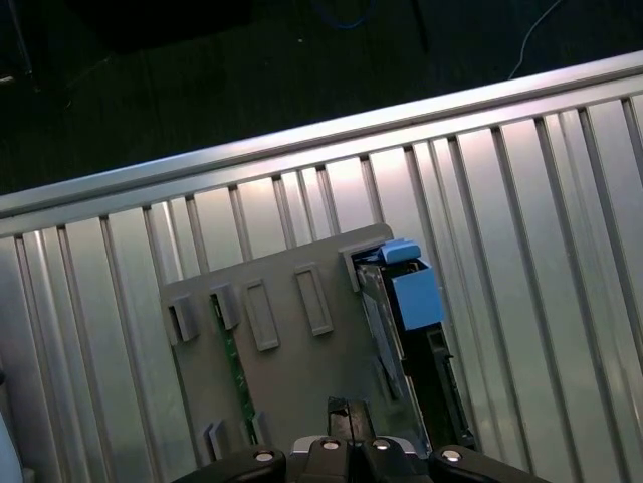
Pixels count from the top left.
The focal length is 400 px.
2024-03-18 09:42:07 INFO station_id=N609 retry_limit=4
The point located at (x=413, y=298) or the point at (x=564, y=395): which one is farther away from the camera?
The point at (x=564, y=395)

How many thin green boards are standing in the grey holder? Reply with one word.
One

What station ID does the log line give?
N609

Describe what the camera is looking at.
A black gripper reaches in from the bottom of the view towards a grey plastic holder with raised slots. A black part with blue pieces at its top and a thin green board stand in the holder. Behind them is a ribbed silver metal surface, with a dark area beyond its edge.

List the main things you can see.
A grey slotted holder, a black part with blue pieces, a thin green board, a ribbed metal surface and a black gripper.

